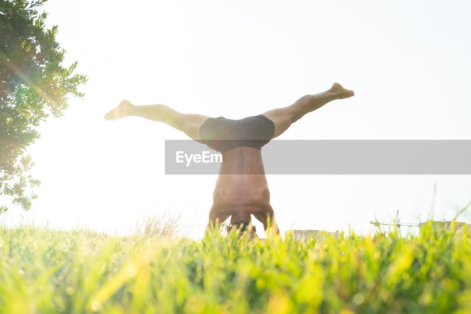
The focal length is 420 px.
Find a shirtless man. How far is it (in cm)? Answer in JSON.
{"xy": [236, 152], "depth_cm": 286.4}
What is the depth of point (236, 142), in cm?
288.2
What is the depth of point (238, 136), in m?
2.880
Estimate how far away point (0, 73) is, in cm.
399.6
